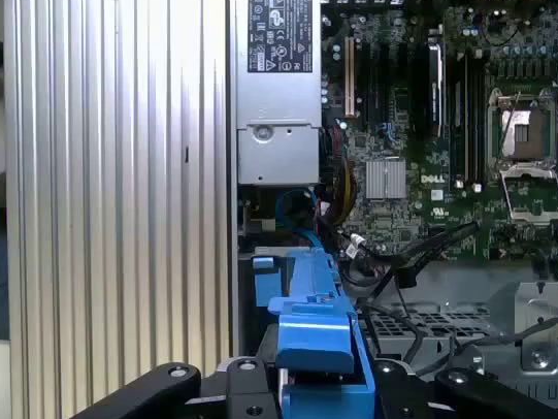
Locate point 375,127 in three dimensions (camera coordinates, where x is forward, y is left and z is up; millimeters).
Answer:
(456, -108, 91)

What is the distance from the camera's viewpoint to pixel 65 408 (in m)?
0.488

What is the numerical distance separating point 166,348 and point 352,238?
266mm

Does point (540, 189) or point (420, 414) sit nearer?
point (420, 414)

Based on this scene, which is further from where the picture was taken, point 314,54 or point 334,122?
point 334,122

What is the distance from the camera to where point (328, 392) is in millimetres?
104

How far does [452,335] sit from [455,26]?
326 mm

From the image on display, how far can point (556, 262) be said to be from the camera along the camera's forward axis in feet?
1.522

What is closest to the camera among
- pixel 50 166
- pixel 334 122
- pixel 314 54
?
pixel 314 54

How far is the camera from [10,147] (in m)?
0.482

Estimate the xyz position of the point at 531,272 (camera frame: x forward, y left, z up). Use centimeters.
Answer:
(47.4, -29.5, -7.4)

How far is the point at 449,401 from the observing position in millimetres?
110

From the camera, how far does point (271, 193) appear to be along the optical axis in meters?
0.400

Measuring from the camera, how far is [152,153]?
48.3cm

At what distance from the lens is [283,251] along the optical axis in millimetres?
331

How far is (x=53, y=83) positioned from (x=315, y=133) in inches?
13.99

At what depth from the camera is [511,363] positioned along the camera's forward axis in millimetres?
383

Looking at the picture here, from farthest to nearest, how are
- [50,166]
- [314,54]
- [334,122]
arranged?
[50,166] > [334,122] > [314,54]

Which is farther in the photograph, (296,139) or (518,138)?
(518,138)

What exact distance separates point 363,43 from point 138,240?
13.50 inches

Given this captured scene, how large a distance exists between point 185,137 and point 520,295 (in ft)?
1.280

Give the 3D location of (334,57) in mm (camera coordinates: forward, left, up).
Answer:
(445, -61, 166)

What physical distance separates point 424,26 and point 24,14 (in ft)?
1.527
